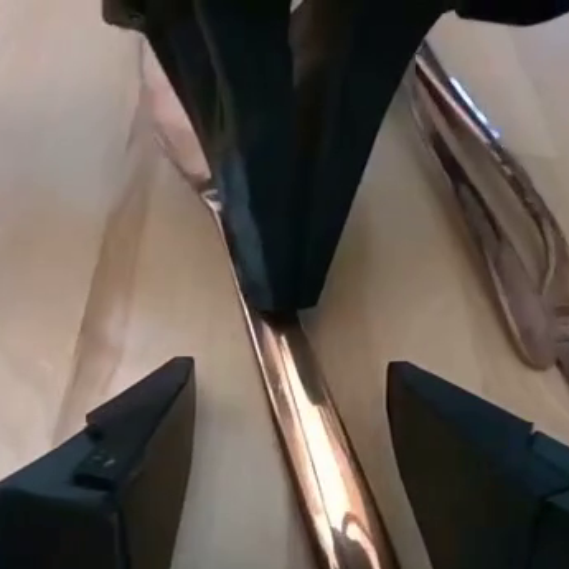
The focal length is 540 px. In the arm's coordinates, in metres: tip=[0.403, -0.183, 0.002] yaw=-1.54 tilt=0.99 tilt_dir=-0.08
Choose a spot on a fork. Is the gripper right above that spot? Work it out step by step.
Fork: pixel (564, 329)
Where the gripper would land: (290, 409)
Offset right in the image ≈ 0.074 m
Offset up in the image ≈ 0.027 m
Image right, in the arm's axes = (cos(yaw), sin(yaw)) = (cos(-1.54), sin(-1.54)) = (0.031, -1.000)
Image up, in the arm's axes = (-sin(yaw), cos(yaw)) = (1.000, 0.031)
Move = offset right · image right + offset up · image up = 0.074 · (0.031, -1.000) + 0.027 · (1.000, 0.031) = (0.029, -0.073) m
Goal = tip + move = (0.403, -0.183) + (0.029, -0.073) = (0.432, -0.256) m
Length of the move = √(0.029² + (-0.073)²) = 0.079 m
Lined up (within 0.02 m)? 0.079 ≥ 0.02, so no
